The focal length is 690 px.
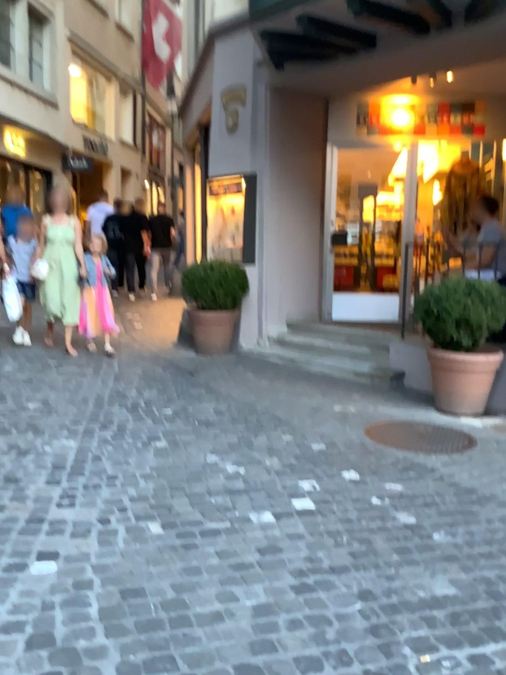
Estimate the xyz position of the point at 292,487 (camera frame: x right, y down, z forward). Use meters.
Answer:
(0.20, 0.77, 3.51)

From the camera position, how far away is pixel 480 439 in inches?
178

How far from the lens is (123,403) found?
4.76m

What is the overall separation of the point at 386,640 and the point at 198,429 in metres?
2.34

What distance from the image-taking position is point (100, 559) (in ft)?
8.77

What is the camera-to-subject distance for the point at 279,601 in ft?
7.96

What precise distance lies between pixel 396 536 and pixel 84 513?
1.40 meters

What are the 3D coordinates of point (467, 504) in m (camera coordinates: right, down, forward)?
(1.06, 0.83, 3.40)

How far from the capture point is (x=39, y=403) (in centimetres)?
459

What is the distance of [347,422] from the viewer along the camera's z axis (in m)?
4.64

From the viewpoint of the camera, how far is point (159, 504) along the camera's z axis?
3.27m

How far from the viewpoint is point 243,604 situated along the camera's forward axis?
2.39 m

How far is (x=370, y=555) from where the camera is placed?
2814 millimetres

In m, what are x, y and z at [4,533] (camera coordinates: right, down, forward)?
(-1.05, 0.83, 2.87)
